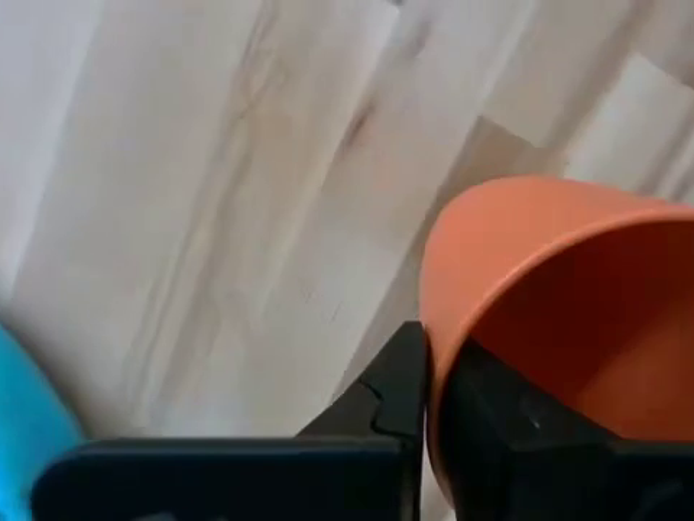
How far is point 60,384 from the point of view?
20.8 centimetres

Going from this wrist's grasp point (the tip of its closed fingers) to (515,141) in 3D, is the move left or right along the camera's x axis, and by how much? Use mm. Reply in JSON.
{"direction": "right", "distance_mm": 47}

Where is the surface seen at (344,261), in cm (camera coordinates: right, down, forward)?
(0.0, 0.0, 19.6)

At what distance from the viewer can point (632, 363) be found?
124 mm

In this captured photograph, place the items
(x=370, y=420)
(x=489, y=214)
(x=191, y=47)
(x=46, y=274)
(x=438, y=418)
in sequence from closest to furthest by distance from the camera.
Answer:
(x=370, y=420), (x=438, y=418), (x=489, y=214), (x=191, y=47), (x=46, y=274)

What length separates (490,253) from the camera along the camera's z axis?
3.53 inches

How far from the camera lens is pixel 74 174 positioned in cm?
18.1

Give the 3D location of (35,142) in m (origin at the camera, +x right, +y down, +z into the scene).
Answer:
(-0.110, -0.042, 0.178)

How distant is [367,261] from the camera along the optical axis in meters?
0.197

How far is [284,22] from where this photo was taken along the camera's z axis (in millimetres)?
168

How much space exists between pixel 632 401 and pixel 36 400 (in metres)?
0.212

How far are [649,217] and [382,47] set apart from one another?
12.6 cm

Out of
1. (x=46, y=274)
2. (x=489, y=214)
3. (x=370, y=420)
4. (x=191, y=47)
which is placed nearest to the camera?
(x=370, y=420)

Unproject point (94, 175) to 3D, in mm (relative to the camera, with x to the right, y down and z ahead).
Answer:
(-92, -31, 182)

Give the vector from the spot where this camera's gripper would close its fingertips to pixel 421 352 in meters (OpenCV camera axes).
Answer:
(-0.007, -0.003, -0.022)

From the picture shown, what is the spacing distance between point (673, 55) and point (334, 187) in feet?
0.478

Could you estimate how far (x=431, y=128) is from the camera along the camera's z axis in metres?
0.181

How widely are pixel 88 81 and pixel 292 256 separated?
0.094 meters

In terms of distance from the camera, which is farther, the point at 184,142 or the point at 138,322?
the point at 138,322

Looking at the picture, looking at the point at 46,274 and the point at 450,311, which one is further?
the point at 46,274

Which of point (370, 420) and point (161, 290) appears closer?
point (370, 420)

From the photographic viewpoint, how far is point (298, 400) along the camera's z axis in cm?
21.6

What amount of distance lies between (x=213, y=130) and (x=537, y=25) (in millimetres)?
128

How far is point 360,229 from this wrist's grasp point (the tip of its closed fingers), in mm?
92

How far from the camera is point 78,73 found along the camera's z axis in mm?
171

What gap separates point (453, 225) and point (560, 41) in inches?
3.95

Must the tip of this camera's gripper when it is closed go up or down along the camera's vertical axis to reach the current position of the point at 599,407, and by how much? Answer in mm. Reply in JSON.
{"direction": "down", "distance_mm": 22}
